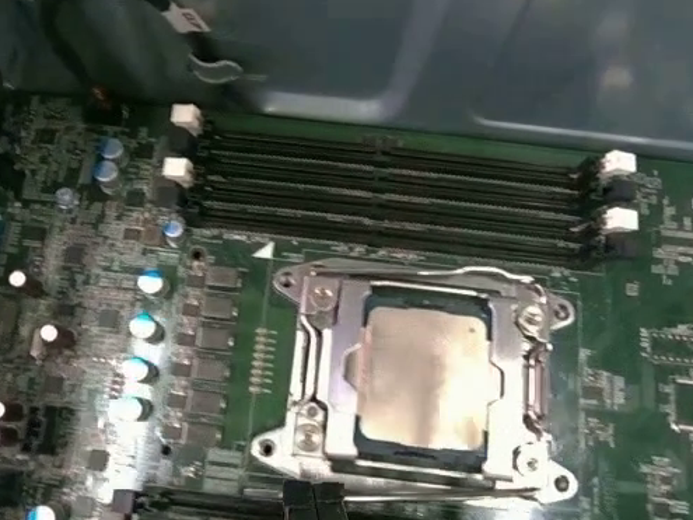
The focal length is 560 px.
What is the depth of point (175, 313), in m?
0.188
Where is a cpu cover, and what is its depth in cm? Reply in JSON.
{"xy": [521, 372], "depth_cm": 17.8}
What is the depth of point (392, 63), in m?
0.178
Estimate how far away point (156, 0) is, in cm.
16.0
